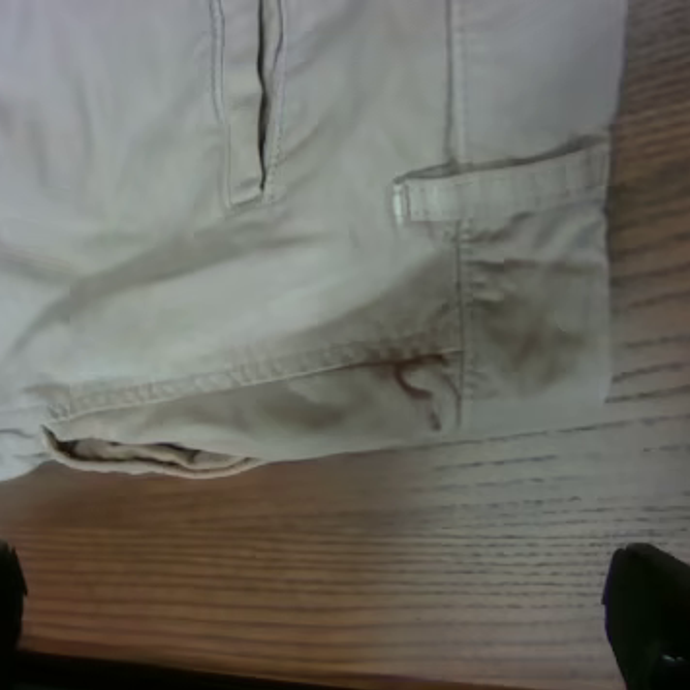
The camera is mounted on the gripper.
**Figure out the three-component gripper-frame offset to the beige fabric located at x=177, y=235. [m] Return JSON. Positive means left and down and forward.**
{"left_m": 0.048, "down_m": -0.015, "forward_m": 0.144}

